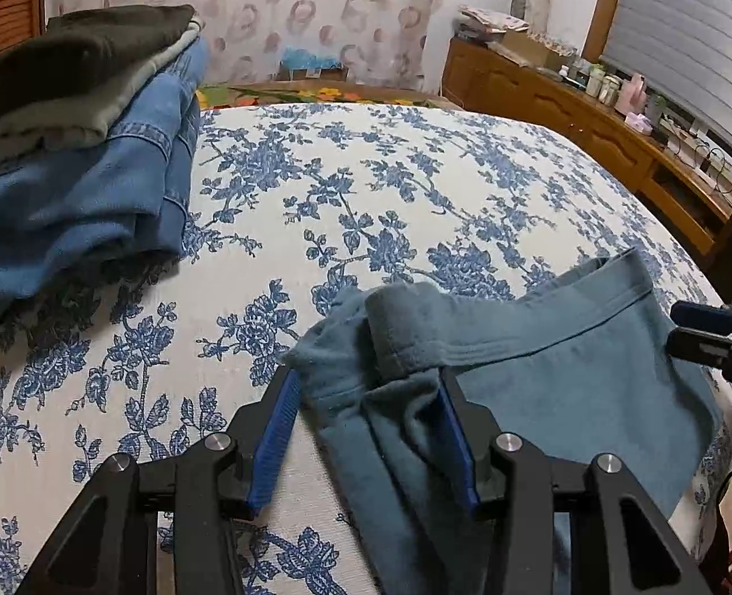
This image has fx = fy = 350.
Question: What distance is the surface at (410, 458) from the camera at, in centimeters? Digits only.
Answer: 11

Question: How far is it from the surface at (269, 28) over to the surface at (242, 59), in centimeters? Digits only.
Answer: 22

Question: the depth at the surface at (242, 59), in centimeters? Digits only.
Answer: 149

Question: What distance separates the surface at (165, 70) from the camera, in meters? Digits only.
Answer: 0.16

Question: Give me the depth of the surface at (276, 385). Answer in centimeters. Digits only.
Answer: 11

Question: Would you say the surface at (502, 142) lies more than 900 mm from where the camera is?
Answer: No.

